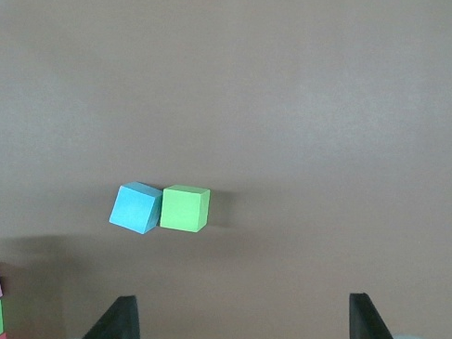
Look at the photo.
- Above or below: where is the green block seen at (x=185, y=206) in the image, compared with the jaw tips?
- Above.
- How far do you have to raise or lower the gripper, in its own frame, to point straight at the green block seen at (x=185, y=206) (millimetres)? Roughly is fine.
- Down: 43 mm.
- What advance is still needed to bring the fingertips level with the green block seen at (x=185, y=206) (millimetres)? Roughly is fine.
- 384 mm.
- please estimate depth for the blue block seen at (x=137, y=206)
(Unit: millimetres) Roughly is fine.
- 554 mm.
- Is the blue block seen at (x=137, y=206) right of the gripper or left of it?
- Left.
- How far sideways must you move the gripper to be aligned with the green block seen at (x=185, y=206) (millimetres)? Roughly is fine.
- Left: 113 mm.
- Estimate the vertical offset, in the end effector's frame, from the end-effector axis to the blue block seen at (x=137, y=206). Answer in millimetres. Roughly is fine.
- Down: 44 mm.
